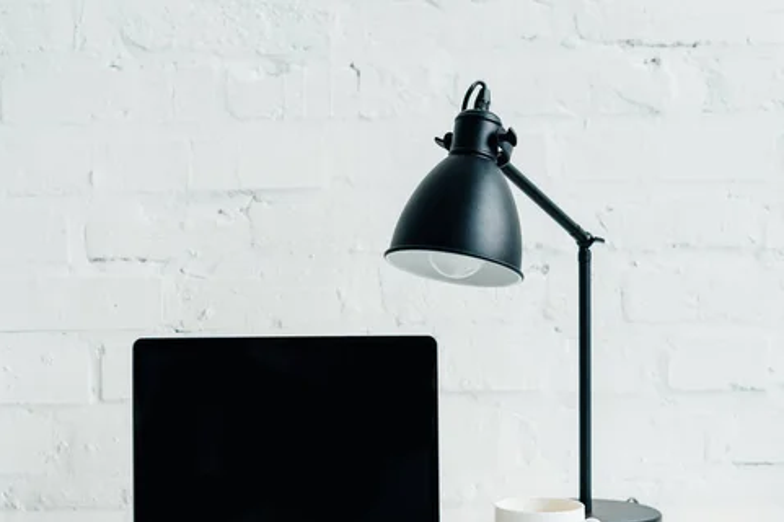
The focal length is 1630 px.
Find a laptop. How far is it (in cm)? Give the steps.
Position in the image: (286, 472)
Edges: (132, 482), (436, 465)
Size in pixels = sqrt((436 - 132)^2 + (482 - 465)^2) = 304 px
Actual size ≈ 30.6 cm
Depth = focal length * actual size / size in pixels = 1630 * 30.6 / 304 = 164.1 cm
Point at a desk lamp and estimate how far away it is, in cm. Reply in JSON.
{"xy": [489, 255], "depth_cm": 151.2}
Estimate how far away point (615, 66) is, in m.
1.850
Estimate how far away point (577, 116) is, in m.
1.851
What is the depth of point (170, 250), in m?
1.853
